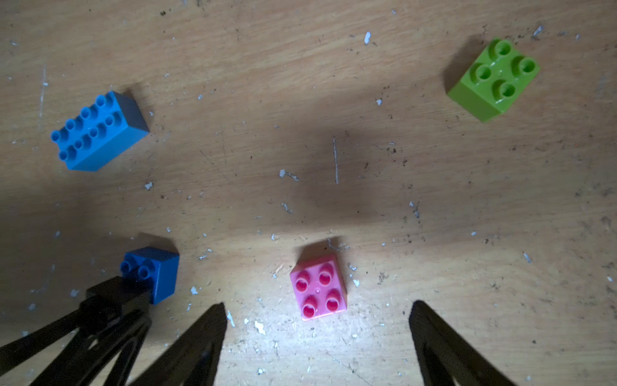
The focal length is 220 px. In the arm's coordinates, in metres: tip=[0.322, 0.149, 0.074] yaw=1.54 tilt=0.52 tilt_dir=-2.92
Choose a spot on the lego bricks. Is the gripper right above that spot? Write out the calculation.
Lego bricks: pixel (318, 287)
Going straight down, the gripper lands at: (322, 278)
Gap right in the picture ≈ -0.003 m
Gap up in the picture ≈ -0.007 m
Picture right, in the arm's axes = (cos(yaw), sin(yaw)) = (cos(1.54), sin(1.54)) = (0.031, 1.000)
Picture up, in the arm's axes = (-sin(yaw), cos(yaw)) = (-1.000, 0.031)
Move = gap right × picture right + gap up × picture up = -0.003 × (0.031, 1.000) + (-0.007) × (-1.000, 0.031) = (0.007, -0.003) m
Target = tip + move = (0.322, 0.149) + (0.007, -0.003) = (0.329, 0.146) m
Distance to move = √(0.007² + (-0.003)²) = 0.008 m
Lined up (within 0.02 m)? 0.008 < 0.02, so yes
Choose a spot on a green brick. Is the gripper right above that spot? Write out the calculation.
Green brick: pixel (494, 78)
Going straight down, the gripper lands at: (322, 278)
Gap right in the picture ≈ 0.103 m
Gap up in the picture ≈ 0.115 m
Picture right, in the arm's axes = (cos(yaw), sin(yaw)) = (cos(1.54), sin(1.54)) = (0.031, 1.000)
Picture up, in the arm's axes = (-sin(yaw), cos(yaw)) = (-1.000, 0.031)
Move = gap right × picture right + gap up × picture up = 0.103 × (0.031, 1.000) + 0.115 × (-1.000, 0.031) = (-0.112, 0.107) m
Target = tip + move = (0.322, 0.149) + (-0.112, 0.107) = (0.210, 0.256) m
Distance to move = √((-0.112)² + 0.107²) = 0.155 m
Lined up (within 0.02 m)? 0.155 ≥ 0.02, so no
